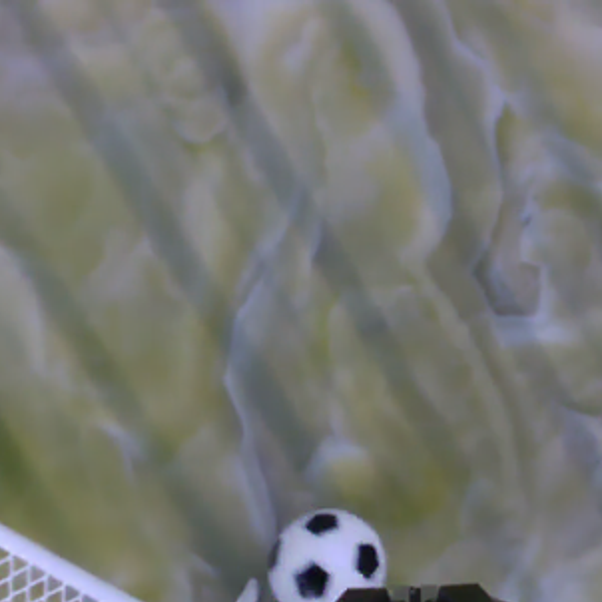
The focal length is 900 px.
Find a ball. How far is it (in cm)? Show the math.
Position in the image: (327, 549)
Opposite edges: (269, 579), (377, 537)
Size in the image = √((377 − 269)² + (579 − 537)²) = 116 px
Physical size ≈ 3.6 cm
Depth = focal length × physical size ÷ size in the image = 900 × 3.6 ÷ 116 = 27.9 cm
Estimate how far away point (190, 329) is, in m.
0.286
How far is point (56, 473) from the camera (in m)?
0.291
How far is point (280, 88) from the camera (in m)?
0.276
